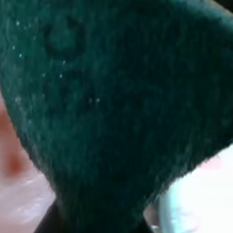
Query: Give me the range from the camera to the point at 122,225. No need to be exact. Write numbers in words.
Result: three inches
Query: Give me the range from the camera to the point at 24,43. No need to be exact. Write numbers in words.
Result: three inches
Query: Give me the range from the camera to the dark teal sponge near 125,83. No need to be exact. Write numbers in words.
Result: three inches
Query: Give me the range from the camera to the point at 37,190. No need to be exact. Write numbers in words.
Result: twelve inches
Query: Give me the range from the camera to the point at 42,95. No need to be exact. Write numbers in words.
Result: three inches
